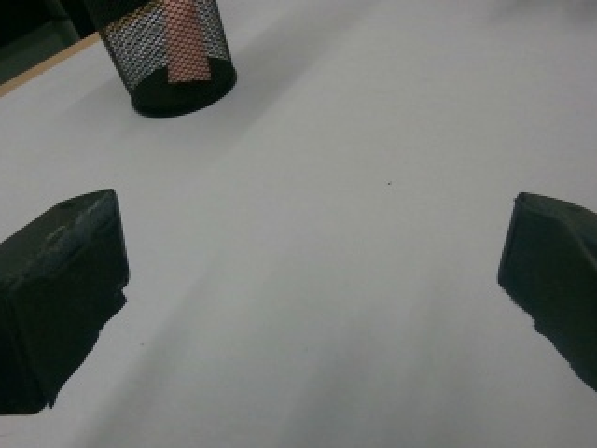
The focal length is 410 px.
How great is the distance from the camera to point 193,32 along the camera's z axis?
0.264 meters

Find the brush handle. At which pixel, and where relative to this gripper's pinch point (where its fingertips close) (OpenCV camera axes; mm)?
(183, 36), offset (-81, -125, 150)

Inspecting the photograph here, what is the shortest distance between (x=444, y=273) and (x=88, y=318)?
0.131 metres

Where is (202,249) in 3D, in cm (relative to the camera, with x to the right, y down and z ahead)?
(-4.6, 1.2, 19.2)

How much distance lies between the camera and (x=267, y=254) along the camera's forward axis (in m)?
0.183

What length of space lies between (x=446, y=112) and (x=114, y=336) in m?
0.211

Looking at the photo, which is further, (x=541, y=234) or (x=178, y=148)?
(x=178, y=148)

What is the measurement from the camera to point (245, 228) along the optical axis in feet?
0.645

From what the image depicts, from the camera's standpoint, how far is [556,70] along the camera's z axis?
0.254 metres

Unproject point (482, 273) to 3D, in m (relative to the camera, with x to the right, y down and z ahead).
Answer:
(0.072, 0.019, 0.160)

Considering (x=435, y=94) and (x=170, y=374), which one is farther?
(x=435, y=94)

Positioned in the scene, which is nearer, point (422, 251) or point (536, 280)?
point (536, 280)

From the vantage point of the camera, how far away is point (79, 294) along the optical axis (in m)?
0.075

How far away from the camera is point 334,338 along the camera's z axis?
0.491 feet

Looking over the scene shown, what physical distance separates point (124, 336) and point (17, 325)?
0.112 m

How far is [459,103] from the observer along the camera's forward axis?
24.4cm

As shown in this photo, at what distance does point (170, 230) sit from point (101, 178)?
78 mm

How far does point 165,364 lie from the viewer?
152mm
